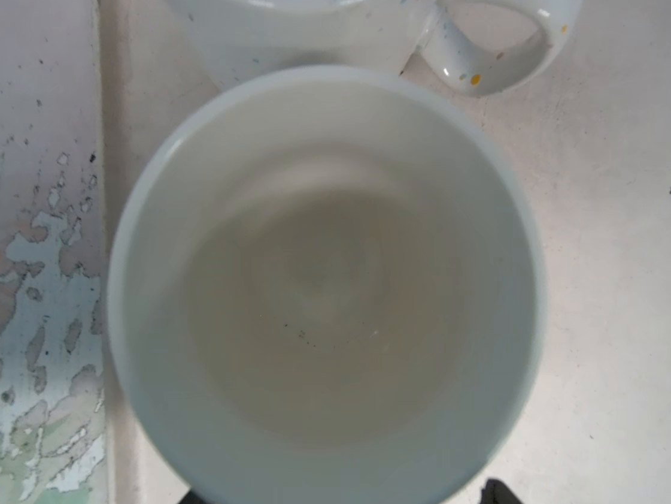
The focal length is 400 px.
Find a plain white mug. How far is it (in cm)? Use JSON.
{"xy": [326, 298], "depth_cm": 16.7}
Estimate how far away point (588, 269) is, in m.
0.182
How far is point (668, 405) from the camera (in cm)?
18.4
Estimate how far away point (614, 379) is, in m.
0.182
